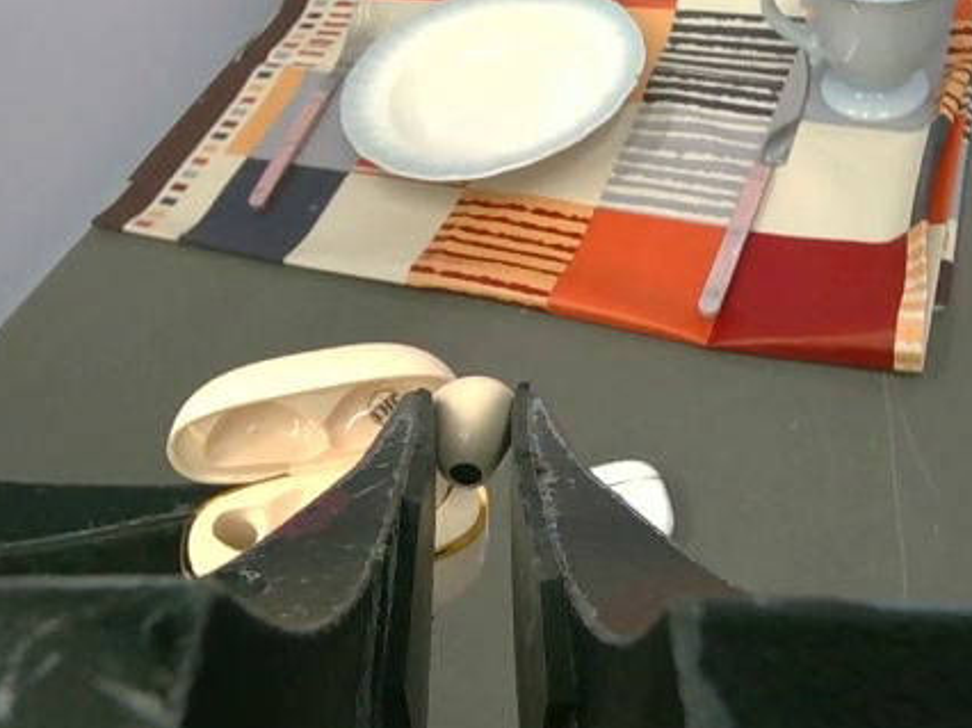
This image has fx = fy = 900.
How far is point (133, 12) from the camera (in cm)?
69.7
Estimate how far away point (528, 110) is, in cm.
60.7
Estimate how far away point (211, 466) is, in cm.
15.9
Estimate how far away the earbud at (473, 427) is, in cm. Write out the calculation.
Physical size ≈ 1.8 cm
Endpoints: (473, 377), (473, 487)
Size in pixels = 487 - 377 = 110 px
Depth = focal length * physical size / size in pixels = 900 * 1.8 / 110 = 14.7 cm
